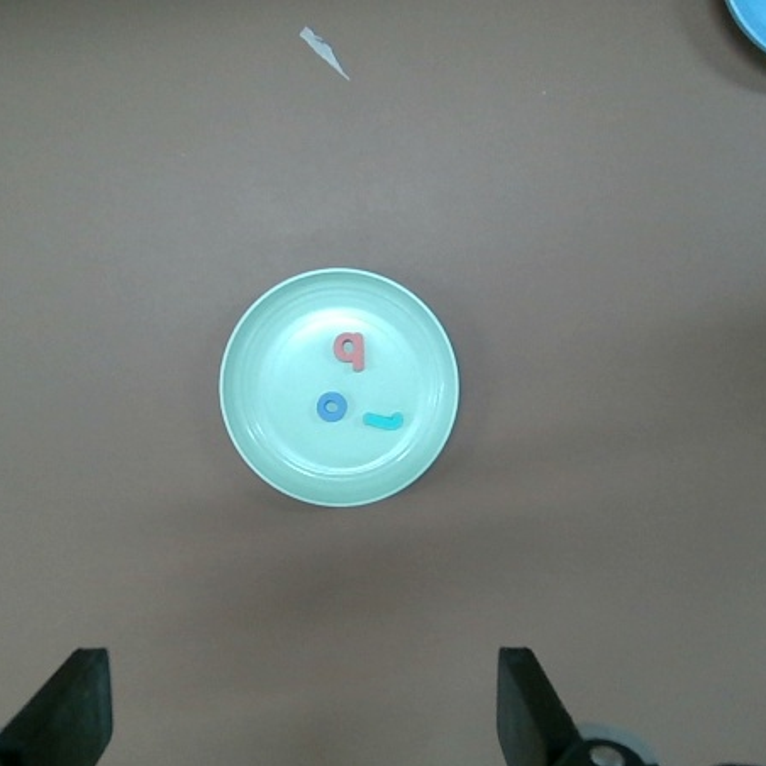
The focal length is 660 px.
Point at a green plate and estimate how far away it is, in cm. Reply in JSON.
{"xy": [266, 449], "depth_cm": 56.2}
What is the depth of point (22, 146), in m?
0.543
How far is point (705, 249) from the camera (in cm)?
55.5
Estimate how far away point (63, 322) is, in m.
0.562
